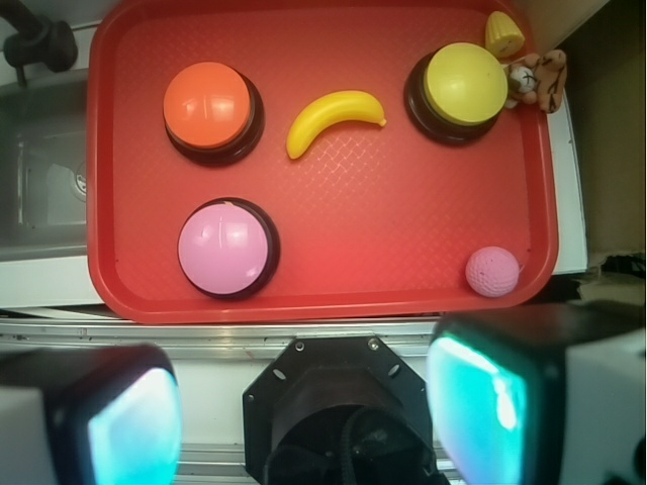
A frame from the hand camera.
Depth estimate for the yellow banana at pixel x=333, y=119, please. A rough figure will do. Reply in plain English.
Approximately 280 mm.

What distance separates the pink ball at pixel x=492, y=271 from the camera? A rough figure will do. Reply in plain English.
257 mm, roughly.

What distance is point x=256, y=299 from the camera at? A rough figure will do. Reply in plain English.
I'd estimate 284 mm.

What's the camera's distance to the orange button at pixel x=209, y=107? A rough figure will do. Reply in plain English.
Roughly 256 mm from the viewpoint.

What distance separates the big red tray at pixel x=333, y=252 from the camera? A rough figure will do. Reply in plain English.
289 mm from the camera.

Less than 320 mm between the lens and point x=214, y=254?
Yes.

